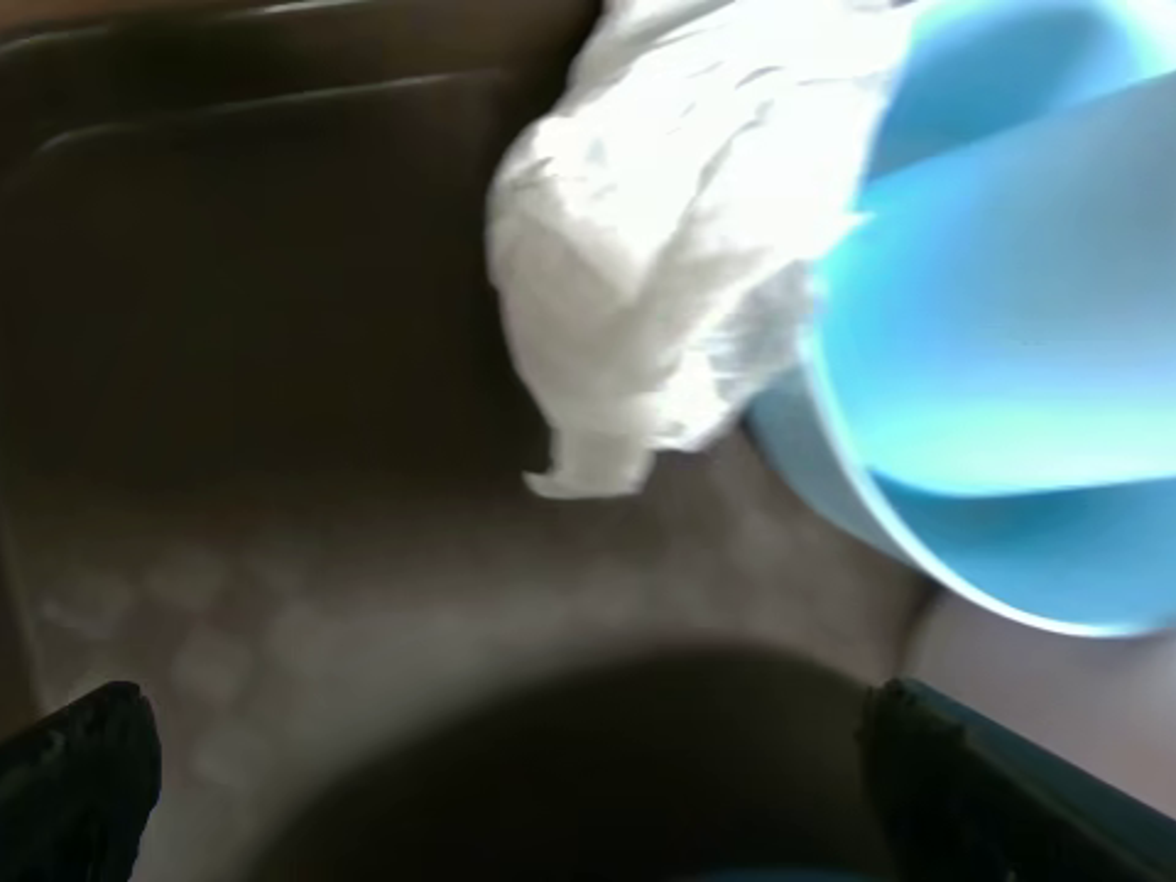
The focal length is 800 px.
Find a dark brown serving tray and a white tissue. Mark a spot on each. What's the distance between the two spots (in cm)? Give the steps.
Dark brown serving tray: pixel (187, 427), depth ≈ 15.1 cm
White tissue: pixel (672, 197), depth ≈ 12.0 cm
Gap in the image plane ≈ 9.2 cm
Depth gap = 15.1 − 12.0 = 3.1 cm
Distance = √(gap in the image plane² + depth gap²) = √(9.2² + 3.1²) = 9.7 cm
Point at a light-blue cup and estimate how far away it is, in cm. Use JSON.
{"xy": [1101, 562], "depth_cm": 15.1}
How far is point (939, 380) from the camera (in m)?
0.14
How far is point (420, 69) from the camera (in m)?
0.16
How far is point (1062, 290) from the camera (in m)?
0.12
